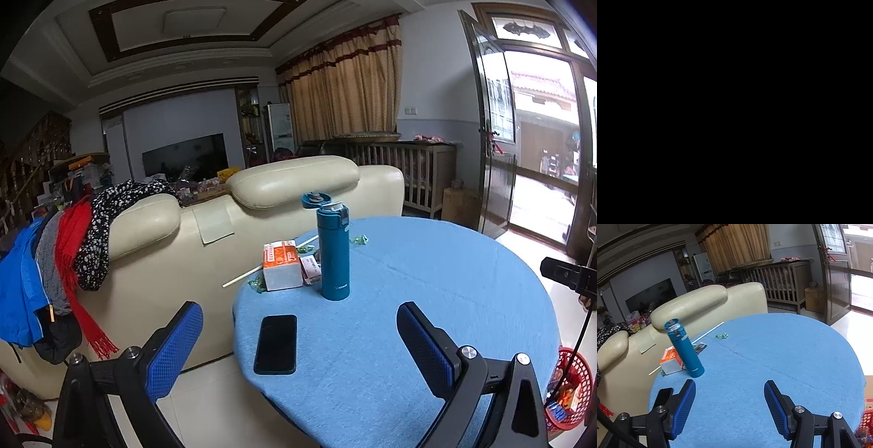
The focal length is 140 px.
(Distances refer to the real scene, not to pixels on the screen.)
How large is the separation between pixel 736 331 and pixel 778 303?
1.914m

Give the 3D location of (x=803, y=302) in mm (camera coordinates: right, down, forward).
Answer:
(1215, -600, 2178)

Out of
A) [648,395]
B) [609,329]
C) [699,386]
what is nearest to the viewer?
[699,386]

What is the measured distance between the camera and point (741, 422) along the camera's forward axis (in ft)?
1.013

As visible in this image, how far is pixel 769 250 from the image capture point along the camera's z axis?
2.550 meters

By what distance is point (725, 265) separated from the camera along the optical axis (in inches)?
151.32

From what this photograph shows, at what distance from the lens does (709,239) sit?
144.03 inches

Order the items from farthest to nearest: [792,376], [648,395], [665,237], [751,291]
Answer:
[665,237], [751,291], [648,395], [792,376]

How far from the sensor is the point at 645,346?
2.267 ft

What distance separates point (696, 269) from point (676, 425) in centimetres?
498.1

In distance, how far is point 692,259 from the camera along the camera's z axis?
4189 millimetres

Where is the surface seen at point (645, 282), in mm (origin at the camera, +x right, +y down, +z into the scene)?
(-2800, -1757, 3516)

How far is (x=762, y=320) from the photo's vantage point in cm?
79.7

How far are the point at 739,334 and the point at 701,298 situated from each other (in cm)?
33.4

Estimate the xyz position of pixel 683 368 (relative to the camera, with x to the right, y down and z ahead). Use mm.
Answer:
(-233, 147, 580)

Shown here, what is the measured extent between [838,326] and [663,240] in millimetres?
5255

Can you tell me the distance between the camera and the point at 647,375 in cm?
71.8

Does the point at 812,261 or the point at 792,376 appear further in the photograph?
the point at 812,261

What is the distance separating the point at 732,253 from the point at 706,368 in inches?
145.62

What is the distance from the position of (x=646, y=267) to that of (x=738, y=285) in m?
4.144

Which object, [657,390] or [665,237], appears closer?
[657,390]

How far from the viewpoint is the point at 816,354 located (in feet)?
1.454
